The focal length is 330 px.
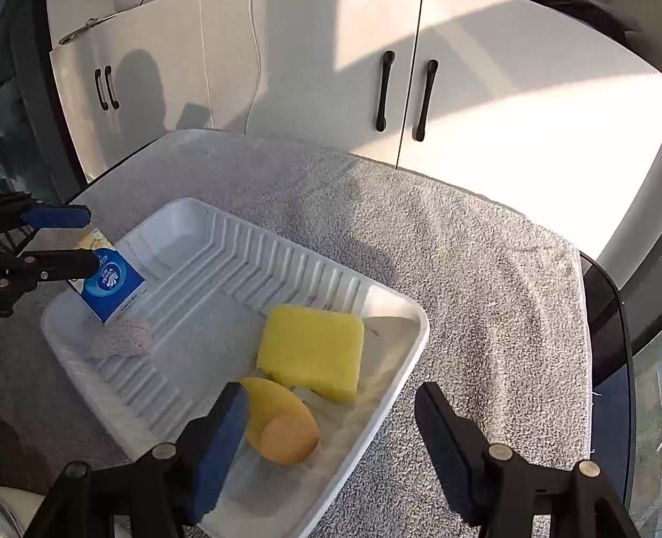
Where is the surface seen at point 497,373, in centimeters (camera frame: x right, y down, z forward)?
(12.7, 7.6, 21.6)

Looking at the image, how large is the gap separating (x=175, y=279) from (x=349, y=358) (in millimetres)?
177

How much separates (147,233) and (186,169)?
0.170 metres

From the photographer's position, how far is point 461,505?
62 mm

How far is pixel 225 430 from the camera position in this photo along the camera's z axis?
0.278ft

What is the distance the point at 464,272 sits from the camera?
29.5 cm

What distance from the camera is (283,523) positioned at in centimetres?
14.3

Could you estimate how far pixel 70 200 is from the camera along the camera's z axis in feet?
1.273

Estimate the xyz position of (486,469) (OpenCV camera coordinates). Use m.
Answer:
(0.040, 0.050, 0.065)

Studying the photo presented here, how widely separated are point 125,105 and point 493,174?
33.57 inches

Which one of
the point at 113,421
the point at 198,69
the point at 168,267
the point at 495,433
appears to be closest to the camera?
the point at 113,421

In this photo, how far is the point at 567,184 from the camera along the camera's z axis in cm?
38.3

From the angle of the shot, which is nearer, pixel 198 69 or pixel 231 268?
pixel 231 268

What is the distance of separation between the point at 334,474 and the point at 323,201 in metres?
0.282

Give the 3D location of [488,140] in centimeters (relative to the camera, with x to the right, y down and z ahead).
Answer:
(22.5, -19.2, 41.0)

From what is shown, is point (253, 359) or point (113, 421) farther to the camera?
point (253, 359)

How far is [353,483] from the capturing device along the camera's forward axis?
166mm

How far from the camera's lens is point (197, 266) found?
11.19 inches

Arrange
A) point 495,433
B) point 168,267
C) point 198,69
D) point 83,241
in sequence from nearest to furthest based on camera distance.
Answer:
point 495,433 < point 83,241 < point 168,267 < point 198,69

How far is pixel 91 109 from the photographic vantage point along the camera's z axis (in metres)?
0.704

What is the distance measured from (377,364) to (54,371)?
0.897ft

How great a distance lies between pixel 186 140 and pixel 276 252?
0.362 metres

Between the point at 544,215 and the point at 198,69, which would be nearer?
the point at 544,215
